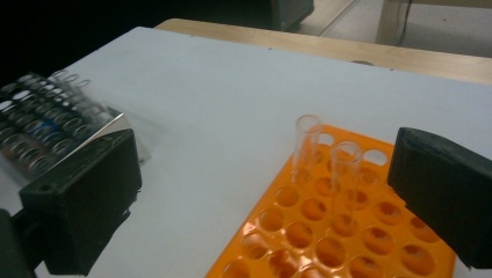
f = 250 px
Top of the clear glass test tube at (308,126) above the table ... 11.5 cm
